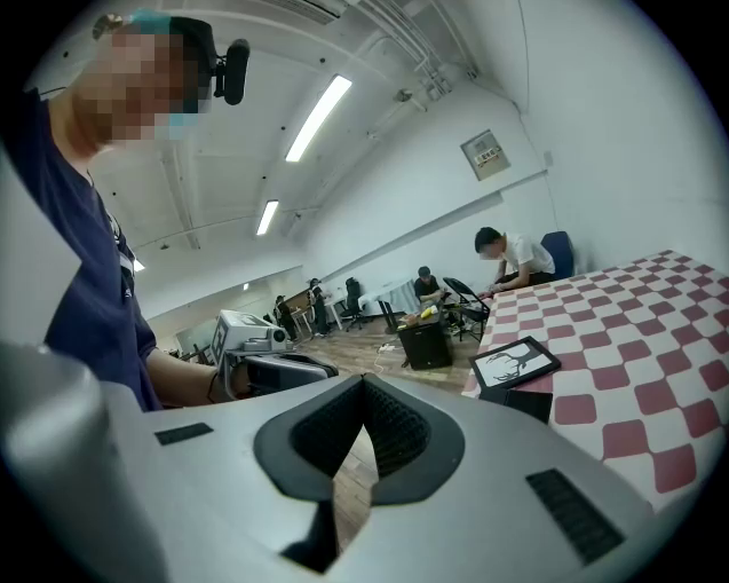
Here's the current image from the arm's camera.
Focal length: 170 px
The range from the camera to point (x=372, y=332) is 323 centimeters.
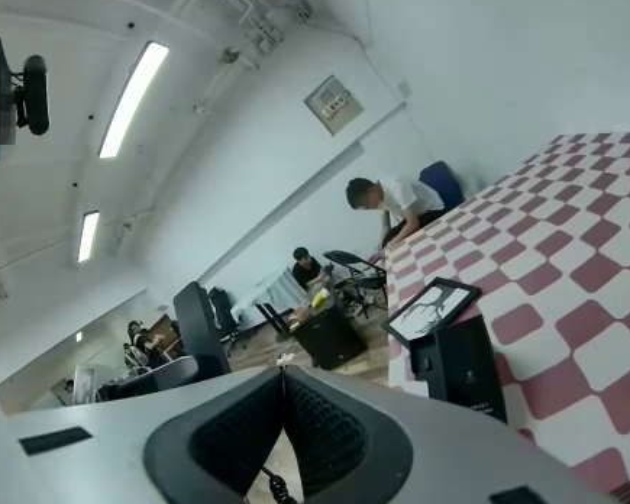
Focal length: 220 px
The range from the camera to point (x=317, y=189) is 271 centimeters.
